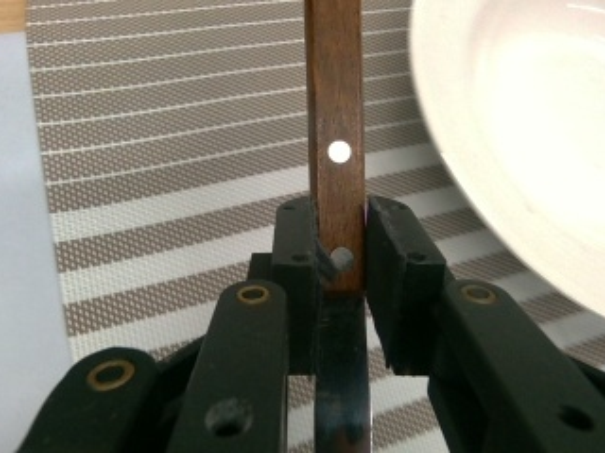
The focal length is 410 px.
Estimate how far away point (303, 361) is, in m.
0.08
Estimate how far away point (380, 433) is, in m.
0.15
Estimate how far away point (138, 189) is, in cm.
16.0
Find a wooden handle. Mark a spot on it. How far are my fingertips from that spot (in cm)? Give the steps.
Where the fingertips would meet: pixel (333, 253), depth ≈ 11.4 cm
Wooden handle: pixel (333, 42), depth ≈ 10.2 cm
Ahead = object depth - fingertip depth = 10.2 - 11.4 = -1.2 cm
Right of the fingertips ≈ -0.1 cm
Down from the fingertips ≈ -5.3 cm
Total distance = sqrt(ahead^2 + right^2 + down^2) = sqrt((-1.2)^2 + (-0.1)^2 + (-5.3)^2) = 5.4 cm
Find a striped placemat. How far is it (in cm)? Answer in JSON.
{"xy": [169, 78], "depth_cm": 17.8}
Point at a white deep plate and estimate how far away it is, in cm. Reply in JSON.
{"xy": [558, 80], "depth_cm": 20.6}
